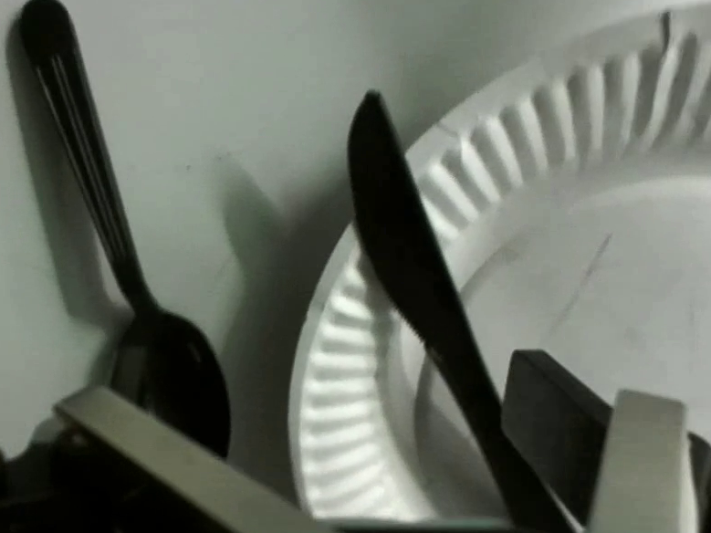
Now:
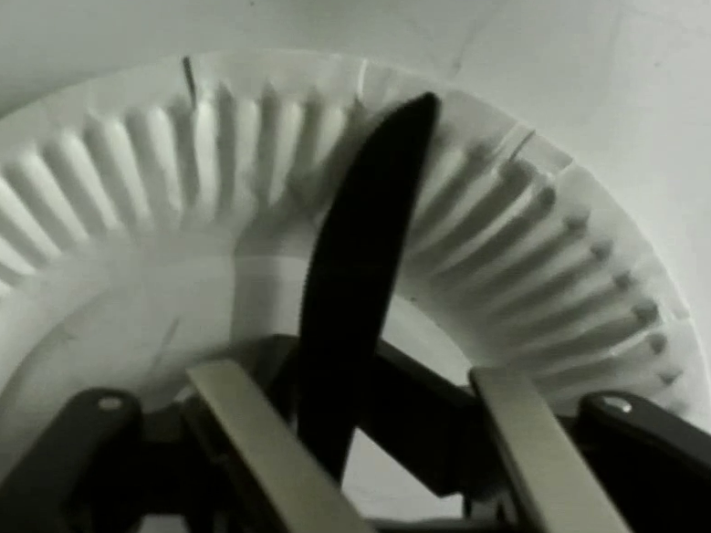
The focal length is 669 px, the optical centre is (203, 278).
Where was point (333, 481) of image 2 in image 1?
on the gripper
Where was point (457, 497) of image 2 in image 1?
on the gripper
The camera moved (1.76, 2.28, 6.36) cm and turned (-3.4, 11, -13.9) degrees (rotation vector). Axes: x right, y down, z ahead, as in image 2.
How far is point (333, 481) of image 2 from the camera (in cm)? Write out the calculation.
Match in image 1: it moves with the camera, so can't triangulate
Depth by eye ≈ 9.5 cm
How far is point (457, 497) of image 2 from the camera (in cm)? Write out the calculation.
Match in image 1: it moves with the camera, so can't triangulate
Depth by eye ≈ 10.3 cm
